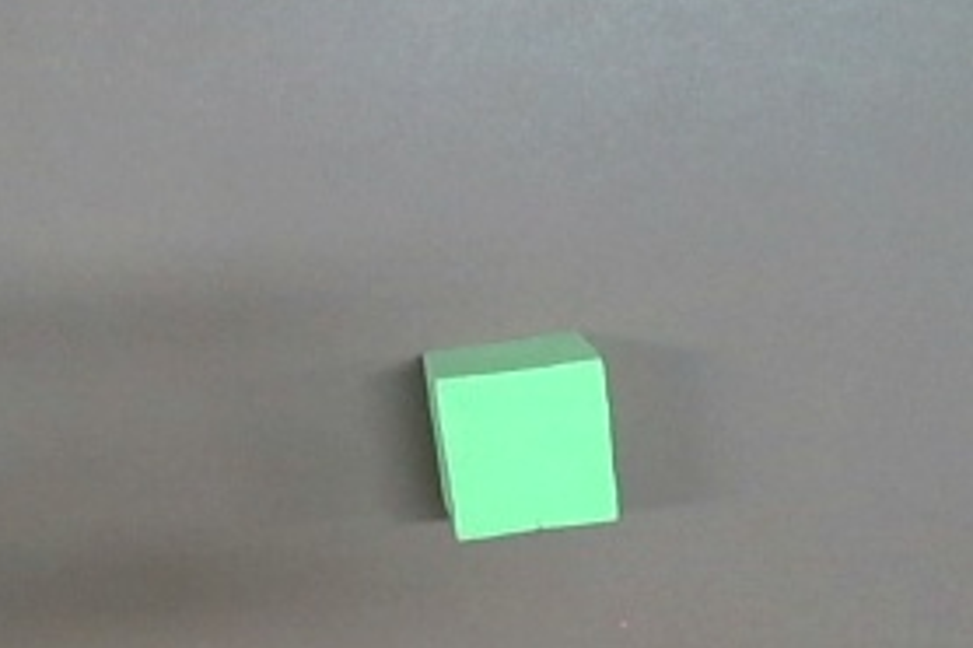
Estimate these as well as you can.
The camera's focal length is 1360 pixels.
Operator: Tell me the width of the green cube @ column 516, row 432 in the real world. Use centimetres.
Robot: 6.2 cm
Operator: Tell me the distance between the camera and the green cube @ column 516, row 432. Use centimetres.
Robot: 47.8 cm
